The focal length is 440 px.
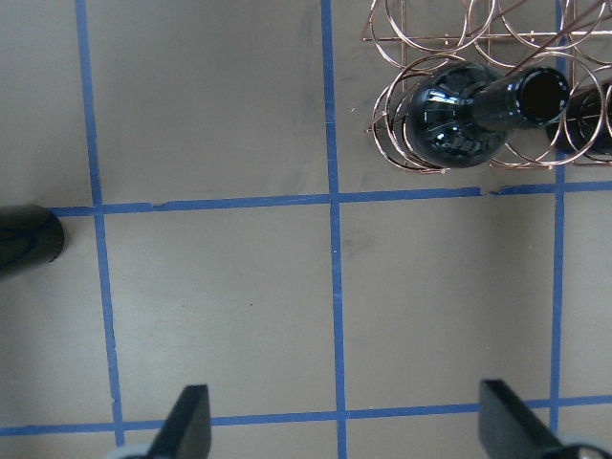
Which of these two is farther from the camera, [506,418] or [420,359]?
[420,359]

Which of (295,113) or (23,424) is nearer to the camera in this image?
(295,113)

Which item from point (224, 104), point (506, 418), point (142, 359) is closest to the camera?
point (506, 418)

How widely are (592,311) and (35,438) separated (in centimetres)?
62.9

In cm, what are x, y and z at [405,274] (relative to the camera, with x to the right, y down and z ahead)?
(10.1, 5.2, 47.3)

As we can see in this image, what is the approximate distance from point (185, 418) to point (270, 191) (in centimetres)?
35.0

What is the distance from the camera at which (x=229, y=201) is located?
1.509 feet

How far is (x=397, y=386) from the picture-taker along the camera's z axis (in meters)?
0.49

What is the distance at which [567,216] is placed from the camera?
0.47m

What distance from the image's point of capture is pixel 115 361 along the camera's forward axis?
0.48 meters

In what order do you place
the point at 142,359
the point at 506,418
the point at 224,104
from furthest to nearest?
1. the point at 142,359
2. the point at 224,104
3. the point at 506,418

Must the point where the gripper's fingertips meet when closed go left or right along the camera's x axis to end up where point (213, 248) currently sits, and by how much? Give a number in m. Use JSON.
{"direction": "left", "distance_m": 0.114}

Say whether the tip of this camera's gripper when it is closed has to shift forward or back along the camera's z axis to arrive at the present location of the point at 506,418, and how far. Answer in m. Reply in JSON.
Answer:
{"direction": "back", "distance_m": 0.035}

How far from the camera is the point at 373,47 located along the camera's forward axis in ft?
1.46

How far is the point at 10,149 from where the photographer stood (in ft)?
1.48

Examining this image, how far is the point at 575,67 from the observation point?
1.470ft

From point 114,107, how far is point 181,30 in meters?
0.10

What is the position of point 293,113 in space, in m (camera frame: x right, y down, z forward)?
(-0.019, -0.116, 0.451)

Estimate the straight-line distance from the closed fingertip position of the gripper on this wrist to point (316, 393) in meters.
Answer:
0.35

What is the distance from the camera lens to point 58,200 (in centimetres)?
45.7

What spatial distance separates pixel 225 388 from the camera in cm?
48.3

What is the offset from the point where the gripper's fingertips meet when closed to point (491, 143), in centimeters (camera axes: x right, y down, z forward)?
(10.8, -11.5, 13.2)

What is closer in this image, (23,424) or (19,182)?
(19,182)

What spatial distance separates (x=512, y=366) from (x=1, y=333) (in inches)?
21.89

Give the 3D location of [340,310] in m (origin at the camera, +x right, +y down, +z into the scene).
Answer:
(0.032, 0.090, 0.476)

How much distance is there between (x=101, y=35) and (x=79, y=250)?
219mm

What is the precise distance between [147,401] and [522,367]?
1.358 feet
